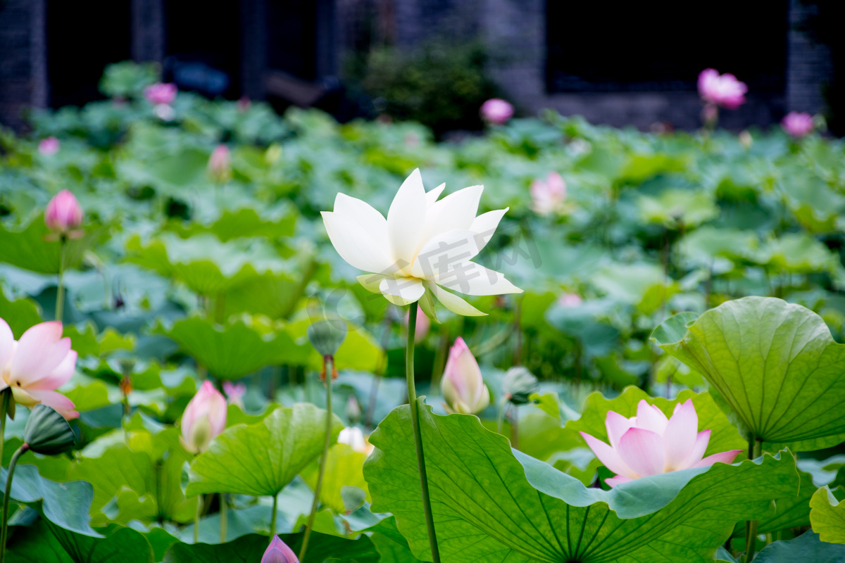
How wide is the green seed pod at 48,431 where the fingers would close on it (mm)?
approx. 53 mm
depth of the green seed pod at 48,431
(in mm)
approx. 1104 mm
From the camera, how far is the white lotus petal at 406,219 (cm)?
approx. 104.1 cm
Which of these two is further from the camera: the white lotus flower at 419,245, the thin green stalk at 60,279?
the thin green stalk
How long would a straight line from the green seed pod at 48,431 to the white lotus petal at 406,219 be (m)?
approx. 0.427 m
